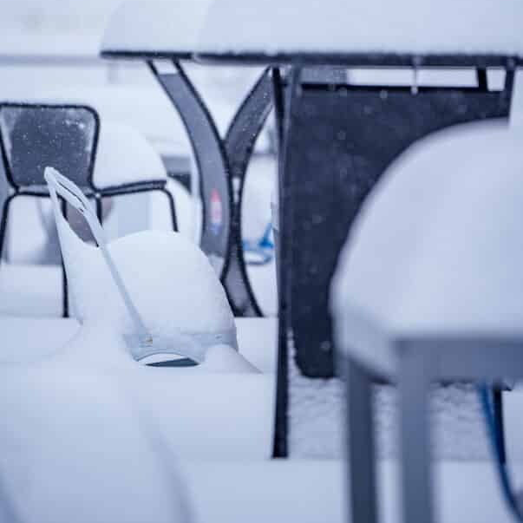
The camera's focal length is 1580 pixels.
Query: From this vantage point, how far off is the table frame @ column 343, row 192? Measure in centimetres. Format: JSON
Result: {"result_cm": 352.4}
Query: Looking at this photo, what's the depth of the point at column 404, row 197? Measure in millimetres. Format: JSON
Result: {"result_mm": 2767}
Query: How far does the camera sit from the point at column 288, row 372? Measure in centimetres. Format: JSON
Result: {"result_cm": 355.8}
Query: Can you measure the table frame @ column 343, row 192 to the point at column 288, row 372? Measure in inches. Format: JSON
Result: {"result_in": 16.7}
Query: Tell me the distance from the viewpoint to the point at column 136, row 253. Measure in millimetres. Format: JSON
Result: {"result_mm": 4241}
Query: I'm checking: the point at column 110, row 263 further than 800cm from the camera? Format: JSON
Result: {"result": false}
